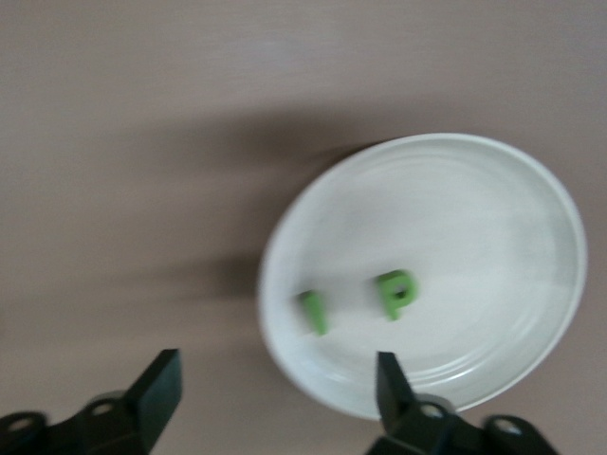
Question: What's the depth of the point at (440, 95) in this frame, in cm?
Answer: 20.7 centimetres

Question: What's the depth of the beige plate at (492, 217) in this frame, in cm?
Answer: 22.8 centimetres

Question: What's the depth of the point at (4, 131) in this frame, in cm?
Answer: 21.1 centimetres

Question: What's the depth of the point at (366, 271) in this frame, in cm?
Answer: 24.0 centimetres

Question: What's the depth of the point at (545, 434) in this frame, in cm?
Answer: 29.8 centimetres

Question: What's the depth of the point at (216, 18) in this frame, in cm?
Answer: 19.3 centimetres

